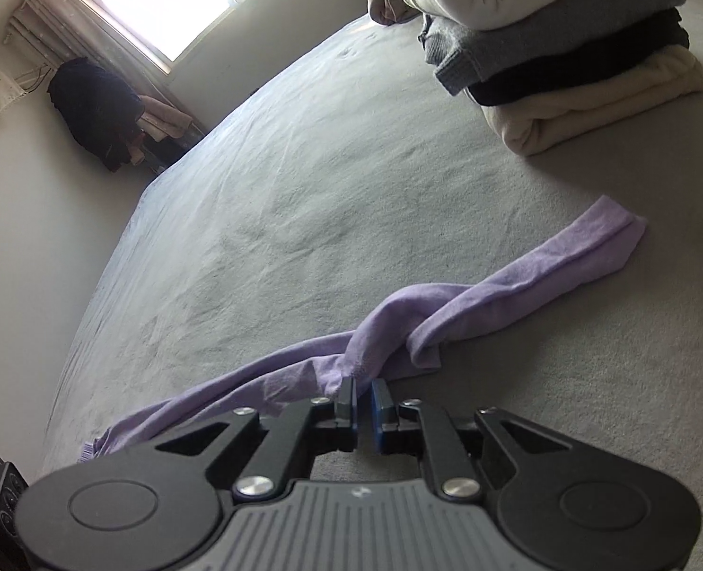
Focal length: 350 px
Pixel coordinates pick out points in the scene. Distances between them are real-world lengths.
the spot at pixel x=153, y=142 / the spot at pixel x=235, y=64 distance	0.8 metres
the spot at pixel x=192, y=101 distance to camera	2.2 metres
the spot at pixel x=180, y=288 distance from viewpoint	0.5 metres
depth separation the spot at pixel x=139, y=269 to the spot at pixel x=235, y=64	1.2 metres
